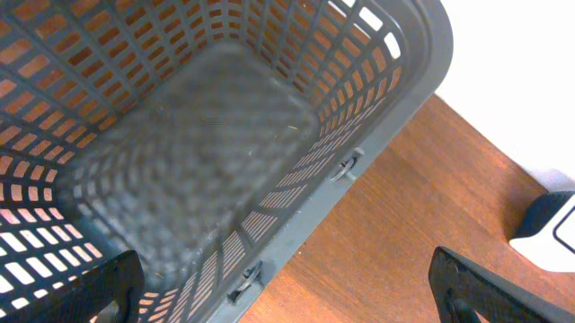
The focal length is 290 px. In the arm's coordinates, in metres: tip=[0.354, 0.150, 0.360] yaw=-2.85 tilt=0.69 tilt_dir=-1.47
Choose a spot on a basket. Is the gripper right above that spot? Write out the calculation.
Basket: pixel (199, 111)
Where the gripper would land: (263, 247)
Error right in the image ≈ -0.088 m
Error up in the image ≈ 0.189 m
Image right, in the arm's axes = (cos(yaw), sin(yaw)) = (cos(-2.85), sin(-2.85)) = (-0.958, -0.287)
Image up, in the arm's axes = (-sin(yaw), cos(yaw)) = (0.287, -0.958)
Move = error right × image right + error up × image up = -0.088 × (-0.958, -0.287) + 0.189 × (0.287, -0.958) = (0.139, -0.156) m
Target = tip + move = (0.354, 0.150) + (0.139, -0.156) = (0.493, -0.006) m
Distance to move = √(0.139² + (-0.156)²) = 0.209 m
Lined up (within 0.02 m)? 0.209 ≥ 0.02, so no
